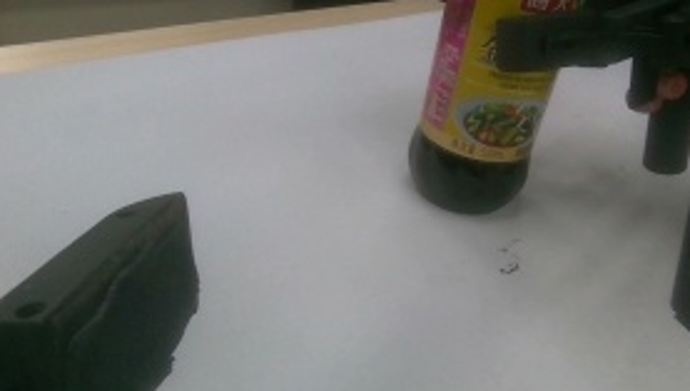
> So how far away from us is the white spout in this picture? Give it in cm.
No white spout visible.
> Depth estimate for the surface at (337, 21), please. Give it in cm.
59.4 cm.
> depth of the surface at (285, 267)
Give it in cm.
23.7 cm.
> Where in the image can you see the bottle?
(479, 113)
